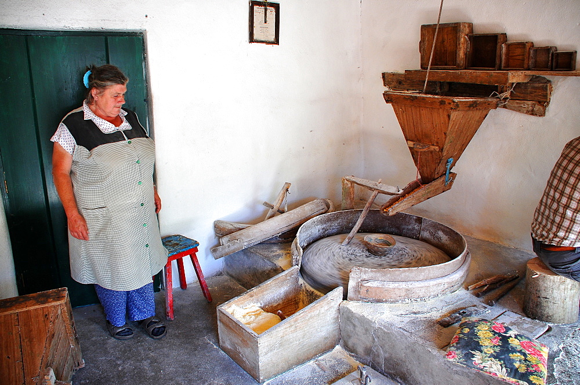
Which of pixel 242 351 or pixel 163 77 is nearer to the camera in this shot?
pixel 242 351

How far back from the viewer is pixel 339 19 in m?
4.26

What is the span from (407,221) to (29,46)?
2.97 metres

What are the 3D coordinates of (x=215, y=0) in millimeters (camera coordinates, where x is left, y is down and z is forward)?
(557, -1440, 3498)

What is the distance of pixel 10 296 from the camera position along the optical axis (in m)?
3.17

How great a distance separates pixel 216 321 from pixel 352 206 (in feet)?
4.84

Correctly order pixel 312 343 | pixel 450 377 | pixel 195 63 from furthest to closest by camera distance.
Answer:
1. pixel 195 63
2. pixel 312 343
3. pixel 450 377

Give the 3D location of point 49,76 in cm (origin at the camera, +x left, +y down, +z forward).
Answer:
(156, -75, 303)

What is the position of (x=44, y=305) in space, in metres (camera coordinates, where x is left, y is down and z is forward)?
(1.36, 0.62, 2.58)

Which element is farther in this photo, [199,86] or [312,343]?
[199,86]

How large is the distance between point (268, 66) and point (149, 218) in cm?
166

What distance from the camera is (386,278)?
2861mm

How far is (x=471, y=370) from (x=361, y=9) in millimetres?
3314

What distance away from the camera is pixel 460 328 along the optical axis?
255 cm

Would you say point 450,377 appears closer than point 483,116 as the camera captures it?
Yes

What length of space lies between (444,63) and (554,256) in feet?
5.43

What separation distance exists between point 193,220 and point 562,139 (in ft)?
9.11

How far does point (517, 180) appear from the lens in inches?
138

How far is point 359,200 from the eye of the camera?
15.8 ft

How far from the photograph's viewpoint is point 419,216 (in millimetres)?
3994

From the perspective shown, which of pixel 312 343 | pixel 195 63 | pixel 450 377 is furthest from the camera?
pixel 195 63

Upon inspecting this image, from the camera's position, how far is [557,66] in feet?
9.89

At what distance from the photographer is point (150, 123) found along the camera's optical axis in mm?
3430
